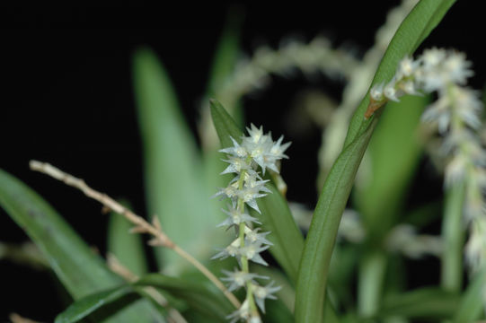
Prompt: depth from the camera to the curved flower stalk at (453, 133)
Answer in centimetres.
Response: 18.6 cm.

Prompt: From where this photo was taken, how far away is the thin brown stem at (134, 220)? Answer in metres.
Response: 0.179 m.

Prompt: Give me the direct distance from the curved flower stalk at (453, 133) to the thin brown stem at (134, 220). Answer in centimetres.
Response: 8.3 cm.

